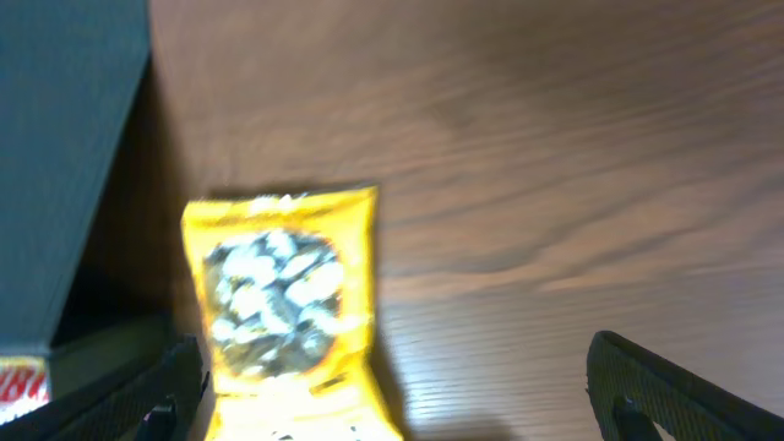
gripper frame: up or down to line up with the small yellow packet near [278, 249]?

down

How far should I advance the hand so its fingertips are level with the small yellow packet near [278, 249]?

4.6 in

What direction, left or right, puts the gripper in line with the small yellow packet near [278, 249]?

left

